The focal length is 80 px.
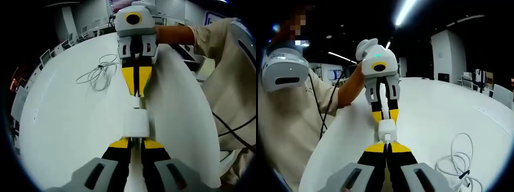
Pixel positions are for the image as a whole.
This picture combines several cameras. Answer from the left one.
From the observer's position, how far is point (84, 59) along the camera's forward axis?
0.290 meters

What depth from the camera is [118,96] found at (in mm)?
175

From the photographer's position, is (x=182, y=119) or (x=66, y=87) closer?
(x=182, y=119)

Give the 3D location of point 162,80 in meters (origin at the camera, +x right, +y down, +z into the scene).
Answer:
(0.066, -0.044, 0.190)

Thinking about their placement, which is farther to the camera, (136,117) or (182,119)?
(182,119)

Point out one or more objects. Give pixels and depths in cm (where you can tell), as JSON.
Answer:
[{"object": "white cable", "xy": [100, 73]}, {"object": "white charger adapter", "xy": [136, 122], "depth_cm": 10.6}, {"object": "round white table", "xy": [68, 128], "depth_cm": 14.0}, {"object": "small white Type-C plug", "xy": [137, 105]}]

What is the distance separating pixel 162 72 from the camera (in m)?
0.205

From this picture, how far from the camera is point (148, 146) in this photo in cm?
8.5

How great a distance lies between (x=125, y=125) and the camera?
0.346 ft

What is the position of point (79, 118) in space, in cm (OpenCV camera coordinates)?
(-11.8, 4.3, 15.2)

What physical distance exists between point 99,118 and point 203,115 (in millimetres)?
218

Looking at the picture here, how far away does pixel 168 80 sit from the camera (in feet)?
0.621

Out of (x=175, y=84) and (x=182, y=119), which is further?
(x=175, y=84)

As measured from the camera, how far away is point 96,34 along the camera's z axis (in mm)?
1572

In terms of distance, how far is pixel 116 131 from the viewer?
13.7cm

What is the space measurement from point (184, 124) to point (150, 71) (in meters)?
0.116

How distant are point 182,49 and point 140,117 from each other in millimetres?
668

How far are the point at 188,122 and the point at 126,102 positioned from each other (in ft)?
0.428
